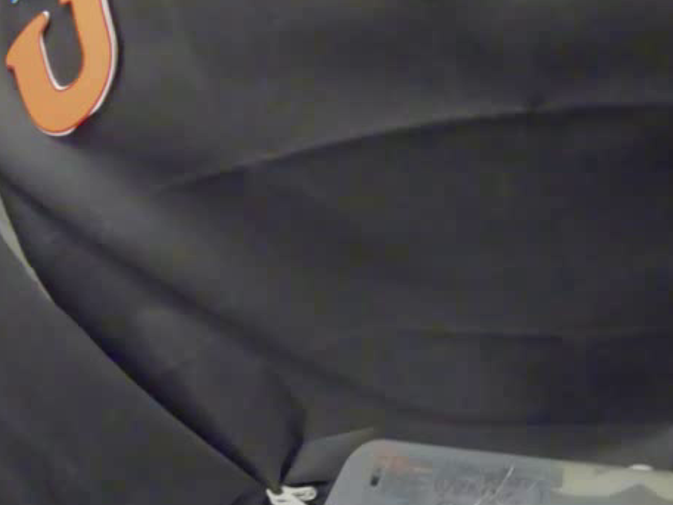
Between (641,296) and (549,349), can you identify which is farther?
(549,349)

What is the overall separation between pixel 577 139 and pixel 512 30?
4.85 inches

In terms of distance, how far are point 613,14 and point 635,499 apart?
383 millimetres

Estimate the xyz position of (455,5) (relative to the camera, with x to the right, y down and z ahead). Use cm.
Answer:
(6.2, -22.9, 32.2)

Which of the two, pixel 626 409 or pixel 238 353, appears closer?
pixel 626 409

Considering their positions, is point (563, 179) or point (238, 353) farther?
point (238, 353)

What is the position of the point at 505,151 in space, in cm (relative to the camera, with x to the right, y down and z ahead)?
(13.8, -10.5, 39.1)

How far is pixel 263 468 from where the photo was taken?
39.85 inches

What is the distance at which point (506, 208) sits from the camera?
42.9 cm

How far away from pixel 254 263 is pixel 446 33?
40.8cm

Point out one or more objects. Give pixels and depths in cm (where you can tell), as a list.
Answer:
- white cord knot (292,499)
- black cloth wall (540,263): 45.3 cm

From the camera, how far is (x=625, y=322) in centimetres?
45.3

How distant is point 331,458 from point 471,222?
754mm

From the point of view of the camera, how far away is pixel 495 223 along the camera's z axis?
1.463 ft

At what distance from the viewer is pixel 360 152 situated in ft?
1.508

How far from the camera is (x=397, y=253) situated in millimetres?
529

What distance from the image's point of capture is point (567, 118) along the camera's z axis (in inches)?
13.59

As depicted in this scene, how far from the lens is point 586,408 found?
1.917 ft
